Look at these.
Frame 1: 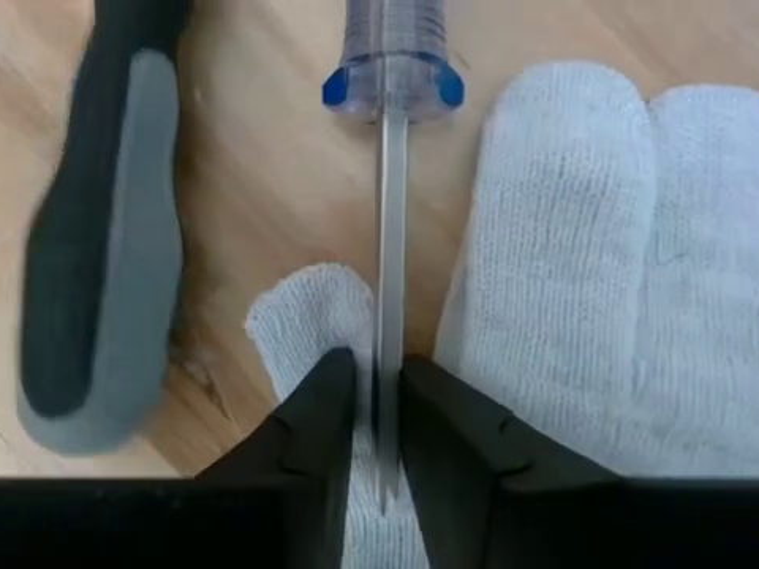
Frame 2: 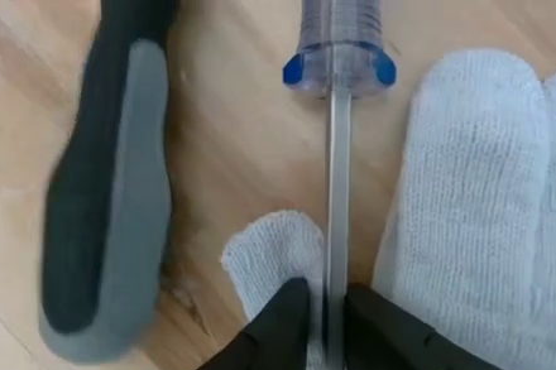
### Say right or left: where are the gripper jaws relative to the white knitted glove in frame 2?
left

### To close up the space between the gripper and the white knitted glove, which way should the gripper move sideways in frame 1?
right

